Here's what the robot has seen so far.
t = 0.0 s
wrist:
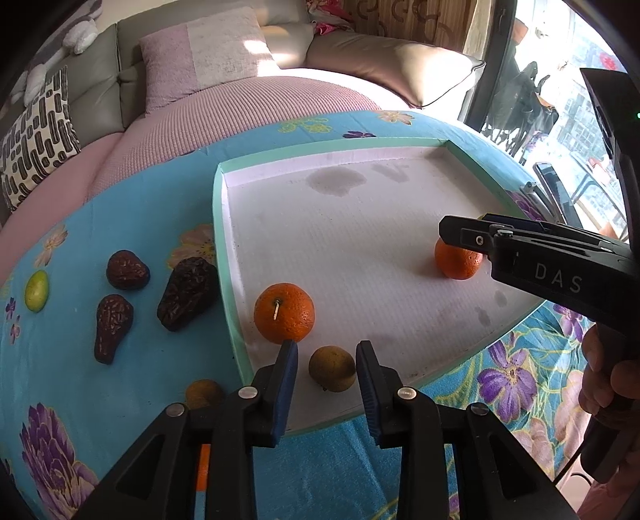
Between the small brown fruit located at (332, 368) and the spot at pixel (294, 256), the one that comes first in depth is the small brown fruit located at (332, 368).
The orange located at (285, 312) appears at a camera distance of 5.1 inches.
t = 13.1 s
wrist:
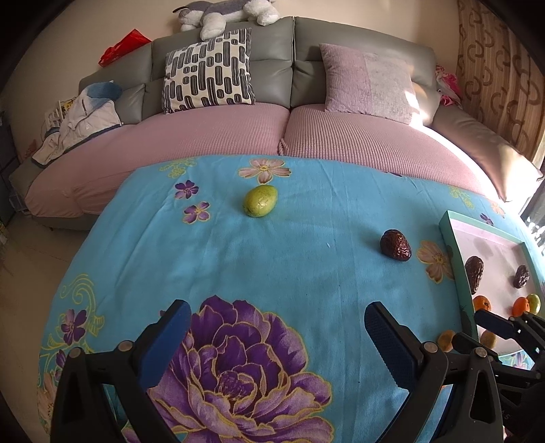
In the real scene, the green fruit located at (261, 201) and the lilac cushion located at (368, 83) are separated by 27.1 inches, point to point.
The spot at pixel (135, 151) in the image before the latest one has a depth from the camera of 11.9 inches.
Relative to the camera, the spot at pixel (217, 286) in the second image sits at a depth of 8.2 inches.
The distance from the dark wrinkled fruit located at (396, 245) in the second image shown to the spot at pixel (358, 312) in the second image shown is 3.7 inches.
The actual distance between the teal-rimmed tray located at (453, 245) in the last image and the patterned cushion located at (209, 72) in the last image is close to 35.0 inches.
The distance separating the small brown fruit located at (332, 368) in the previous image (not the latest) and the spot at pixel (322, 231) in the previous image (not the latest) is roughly 4.6 inches.
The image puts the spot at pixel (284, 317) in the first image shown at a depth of 5.1 inches.
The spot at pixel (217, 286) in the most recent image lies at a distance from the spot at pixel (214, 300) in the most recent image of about 0.7 inches.
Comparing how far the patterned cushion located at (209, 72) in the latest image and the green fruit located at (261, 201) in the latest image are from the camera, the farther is the patterned cushion.
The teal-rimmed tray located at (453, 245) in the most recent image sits 8.4 inches from the camera.
